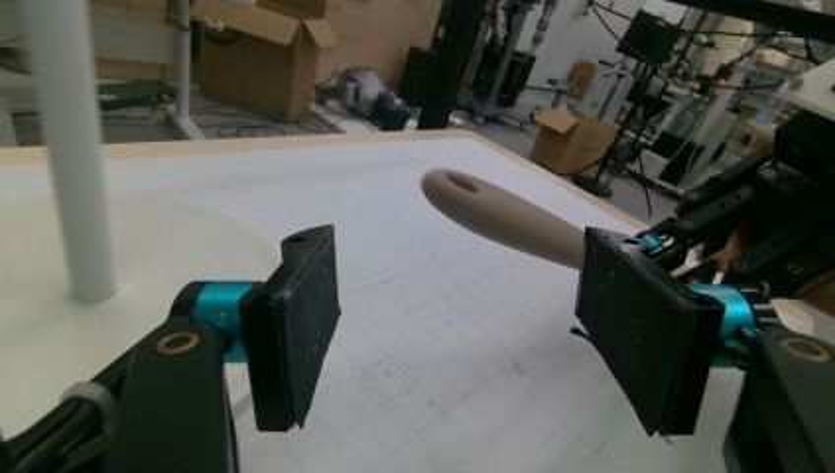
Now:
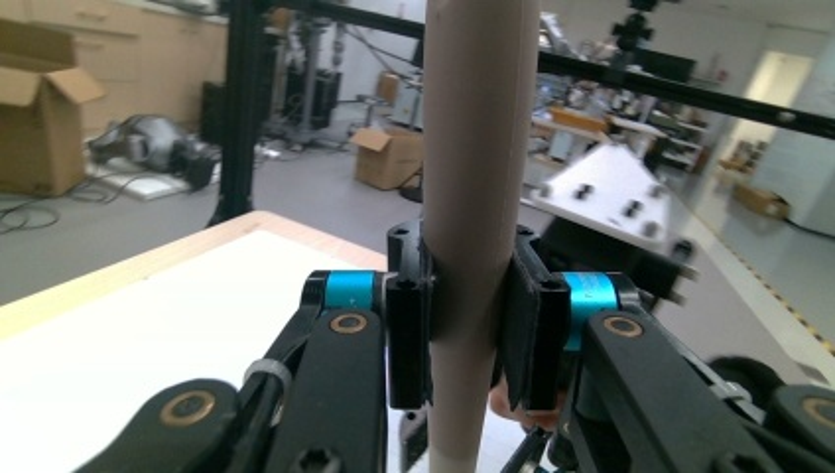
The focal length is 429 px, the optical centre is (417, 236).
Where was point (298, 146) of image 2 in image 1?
[481, 119]
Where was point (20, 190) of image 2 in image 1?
[266, 113]
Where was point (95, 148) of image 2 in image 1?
[319, 90]
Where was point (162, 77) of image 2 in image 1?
[379, 39]
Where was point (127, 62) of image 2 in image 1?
[356, 21]
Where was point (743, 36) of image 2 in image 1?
out of view
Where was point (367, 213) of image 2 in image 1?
hidden
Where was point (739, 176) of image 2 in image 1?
out of view
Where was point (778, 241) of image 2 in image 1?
out of view
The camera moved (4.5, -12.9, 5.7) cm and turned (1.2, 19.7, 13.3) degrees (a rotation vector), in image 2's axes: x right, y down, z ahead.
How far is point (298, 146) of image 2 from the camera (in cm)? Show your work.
Same point in image 1: (481, 119)
Lens distortion: small
With the camera's turn undone = (481, 119) rotated by (-1.2, -19.7, -13.3) degrees = (305, 132)
Shift in y = 132 - 146 = -14 px
Pixels from centre = 132 - 236 = -104 px
Depth = (focal length · move down - pixels from centre · move ahead) / shift = (429 · (-12.9) - (-104) · 5.7) / (-14) = (-5534.1 - (-592.8)) / (-14) = -4941.3 / (-14) = 352.9 cm
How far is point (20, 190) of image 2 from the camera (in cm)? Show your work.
Same point in image 1: (266, 113)
Lens distortion: small
With the camera's turn undone = (266, 113) rotated by (-1.2, -19.7, -13.3) degrees = (40, 162)
Shift in y = 162 - 190 = -28 px
Pixels from centre = 162 - 236 = -74 px
Depth = (focal length · move down - pixels from centre · move ahead) / shift = (429 · (-12.9) - (-74) · 5.7) / (-28) = (-5534.1 - (-421.8)) / (-28) = -5112.3 / (-28) = 182.6 cm
